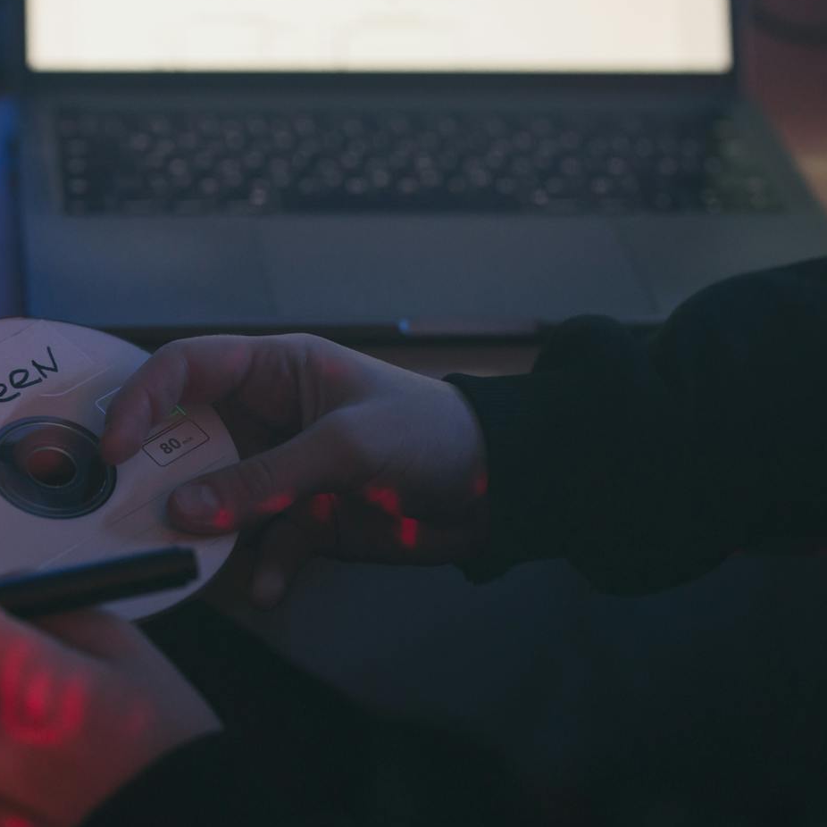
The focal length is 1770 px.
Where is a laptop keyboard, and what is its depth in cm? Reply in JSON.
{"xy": [405, 162], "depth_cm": 69.5}
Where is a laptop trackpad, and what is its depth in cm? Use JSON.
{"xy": [450, 271], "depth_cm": 64.5}
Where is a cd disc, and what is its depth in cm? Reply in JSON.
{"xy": [29, 455], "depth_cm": 54.4}
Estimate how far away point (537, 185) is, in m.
0.69
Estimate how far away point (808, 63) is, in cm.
83.5
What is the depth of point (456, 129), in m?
0.71
